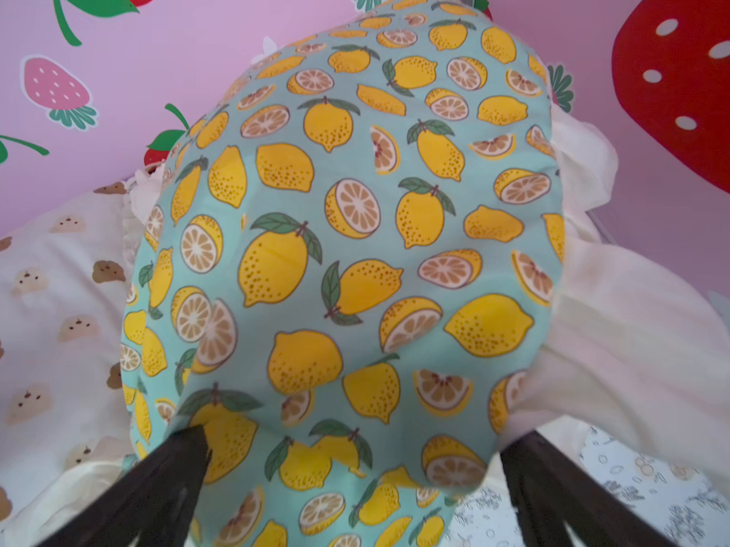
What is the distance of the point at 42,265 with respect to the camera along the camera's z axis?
36.3 cm

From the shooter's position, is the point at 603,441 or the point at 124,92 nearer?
the point at 603,441

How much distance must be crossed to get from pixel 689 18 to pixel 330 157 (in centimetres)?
31.0

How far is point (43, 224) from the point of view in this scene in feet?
1.271

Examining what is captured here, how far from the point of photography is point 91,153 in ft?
1.519

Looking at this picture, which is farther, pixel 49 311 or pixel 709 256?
pixel 49 311

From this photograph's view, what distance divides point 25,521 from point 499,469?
41.9cm

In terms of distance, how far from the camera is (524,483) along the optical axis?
0.286 feet

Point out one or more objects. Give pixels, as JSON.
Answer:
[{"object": "lemon cloth", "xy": [346, 265]}]

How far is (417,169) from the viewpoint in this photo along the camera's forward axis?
0.124 meters

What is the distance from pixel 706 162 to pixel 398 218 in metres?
0.300

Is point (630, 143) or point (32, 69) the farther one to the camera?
point (32, 69)

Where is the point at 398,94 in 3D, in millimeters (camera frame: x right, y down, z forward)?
(15, -75, 137)

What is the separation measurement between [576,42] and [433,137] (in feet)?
1.087

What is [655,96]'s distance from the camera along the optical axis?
274mm

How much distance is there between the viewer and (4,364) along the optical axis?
0.306m

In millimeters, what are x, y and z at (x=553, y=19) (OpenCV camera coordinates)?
(212, -267, 352)

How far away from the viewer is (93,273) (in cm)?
38.3
